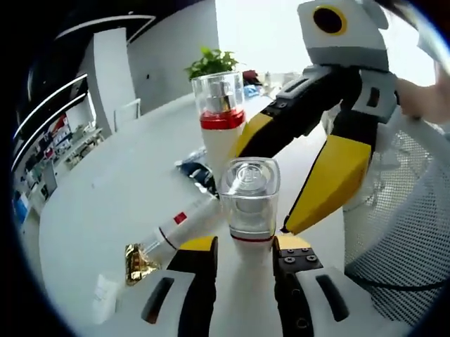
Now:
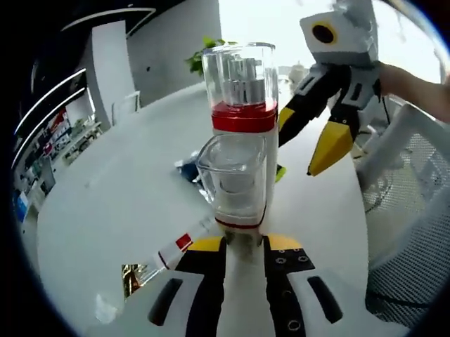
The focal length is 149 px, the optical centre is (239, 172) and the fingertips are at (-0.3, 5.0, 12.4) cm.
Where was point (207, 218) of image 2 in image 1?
[200, 201]
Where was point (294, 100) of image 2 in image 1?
[276, 104]
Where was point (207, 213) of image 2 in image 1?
[200, 199]
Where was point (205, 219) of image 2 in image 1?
[198, 202]
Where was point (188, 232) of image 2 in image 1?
[184, 210]
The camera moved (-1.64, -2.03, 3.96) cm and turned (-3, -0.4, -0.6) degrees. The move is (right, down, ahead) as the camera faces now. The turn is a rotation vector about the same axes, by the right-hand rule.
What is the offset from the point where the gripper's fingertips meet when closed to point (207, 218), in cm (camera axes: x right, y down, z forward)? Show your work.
Match in image 1: (200, 201)
Lens distortion: too large to triangulate
Depth ~ 14.1 cm
Right of the camera ~ -3.1 cm
Down from the camera ~ 4.6 cm
Offset = (right, down, depth) - fingertips = (-3.1, 4.6, 14.1) - (-0.3, 5.0, 12.4) = (-2.8, -0.4, 1.7) cm
Would closing now pinch that exact spot? no
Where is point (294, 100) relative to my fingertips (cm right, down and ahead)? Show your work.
Match in image 1: (276, 104)
Lens distortion: too large to triangulate
Depth ~ 13.9 cm
Right of the camera ~ 6.0 cm
Down from the camera ~ -7.8 cm
Offset = (right, down, depth) - fingertips = (6.0, -7.8, 13.9) - (-0.3, 5.0, 12.4) = (6.3, -12.8, 1.5) cm
Would closing now pinch that exact spot? no
